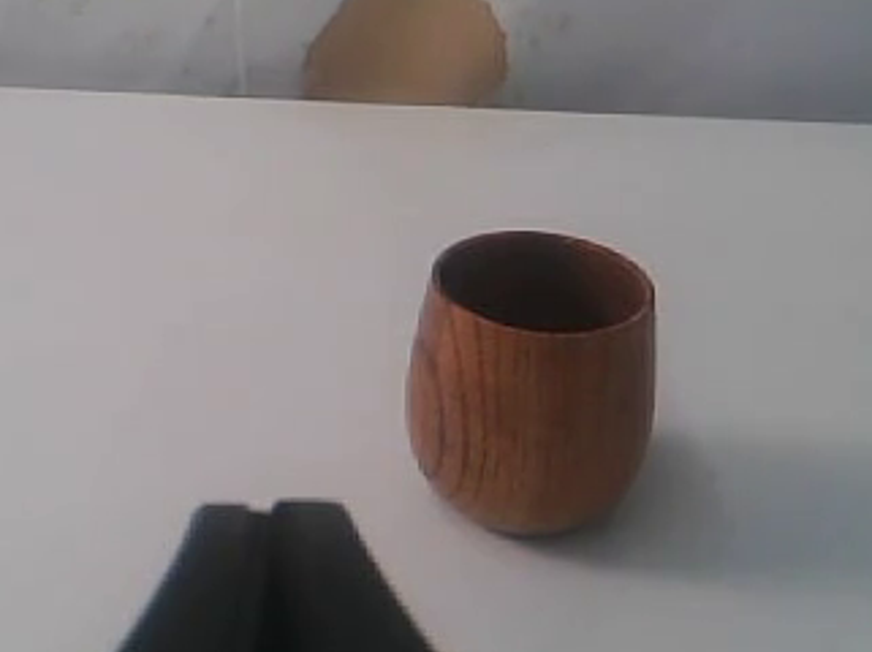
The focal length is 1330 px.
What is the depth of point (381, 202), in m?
0.632
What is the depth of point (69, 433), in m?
0.461
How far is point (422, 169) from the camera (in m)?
0.668
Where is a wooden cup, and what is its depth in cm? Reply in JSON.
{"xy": [531, 373], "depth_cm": 38.1}
